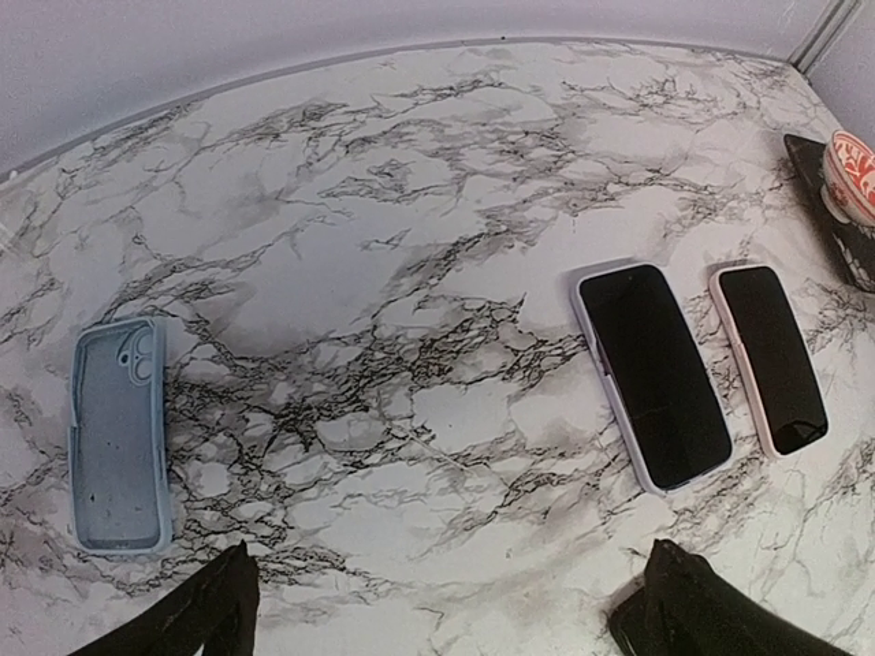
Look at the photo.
Prompt: Would moving the gripper 7.6 cm in its pointing direction leave it still before the light blue empty case at column 120, row 435?
Response: Yes.

Prompt: Compute the lateral displacement of the light blue empty case at column 120, row 435 from the center of the fingertips. No need to be exact.
Response: Left: 21 cm.

